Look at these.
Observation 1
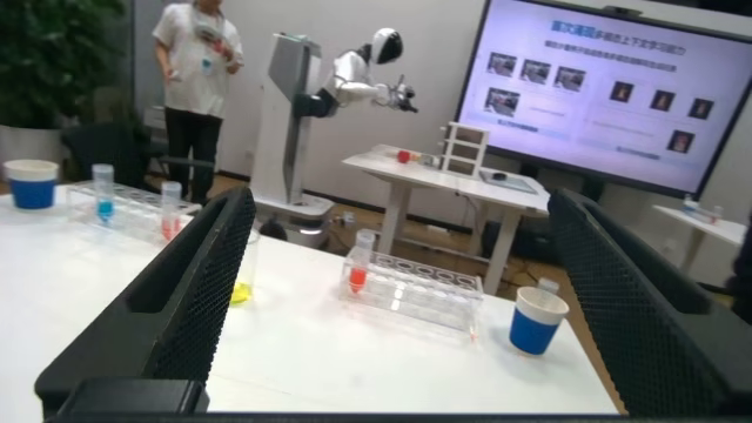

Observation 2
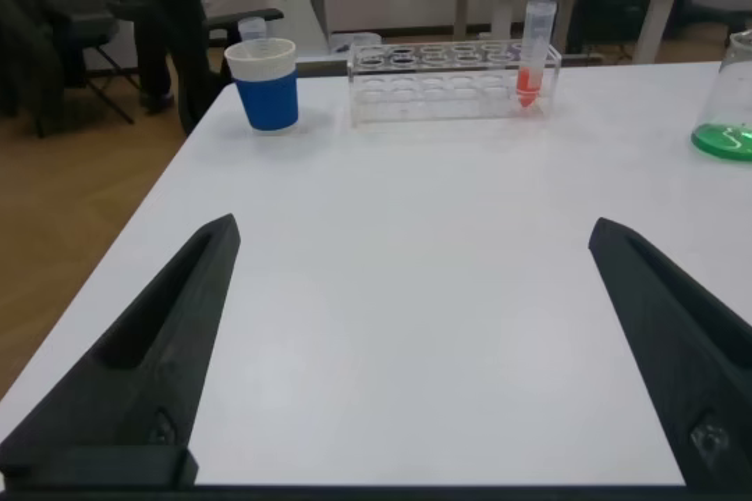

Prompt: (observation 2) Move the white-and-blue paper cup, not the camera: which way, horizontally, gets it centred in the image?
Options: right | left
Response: right

